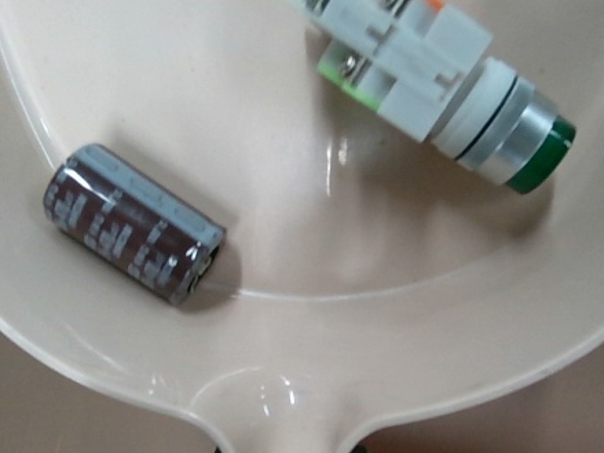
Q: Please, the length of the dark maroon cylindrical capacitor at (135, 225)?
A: 57 millimetres
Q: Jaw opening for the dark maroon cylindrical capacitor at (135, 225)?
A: 31 millimetres
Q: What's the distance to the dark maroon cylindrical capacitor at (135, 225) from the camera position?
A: 175 millimetres
